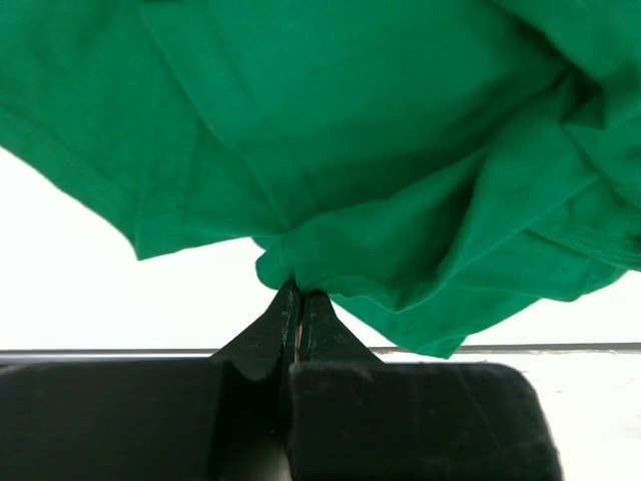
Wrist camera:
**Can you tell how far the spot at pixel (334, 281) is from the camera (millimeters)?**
About 128 millimeters

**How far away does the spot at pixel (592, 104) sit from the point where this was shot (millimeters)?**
About 131 millimeters

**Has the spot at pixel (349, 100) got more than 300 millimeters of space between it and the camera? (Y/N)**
N

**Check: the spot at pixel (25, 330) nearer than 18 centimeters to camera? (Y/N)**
N

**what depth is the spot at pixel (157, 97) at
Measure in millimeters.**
About 152 millimeters

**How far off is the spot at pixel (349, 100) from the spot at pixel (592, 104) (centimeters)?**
About 8.4 centimeters

